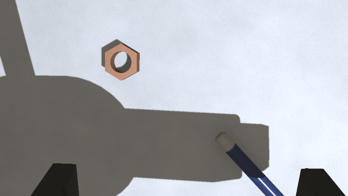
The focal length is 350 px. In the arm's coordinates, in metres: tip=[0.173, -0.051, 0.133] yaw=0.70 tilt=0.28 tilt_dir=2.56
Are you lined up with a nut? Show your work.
Nut: pixel (111, 63)
Going straight down, the gripper lands at: (190, 155)
Offset right in the image ≈ -0.049 m
Offset up in the image ≈ 0.058 m
Image right, in the arm's axes = (cos(yaw), sin(yaw)) = (cos(0.70), sin(0.70)) = (0.765, 0.644)
Image up, in the arm's axes = (-sin(yaw), cos(yaw)) = (-0.644, 0.765)
Move = offset right * image right + offset up * image up = -0.049 * (0.765, 0.644) + 0.058 * (-0.644, 0.765) = (-0.075, 0.013) m
New position = tip + move = (0.173, -0.051) + (-0.075, 0.013) = (0.098, -0.038) m
Length of the move = sqrt((-0.075)^2 + 0.013^2) = 0.076 m
Lined up (within 0.02 m)? 0.076 >= 0.02, so no
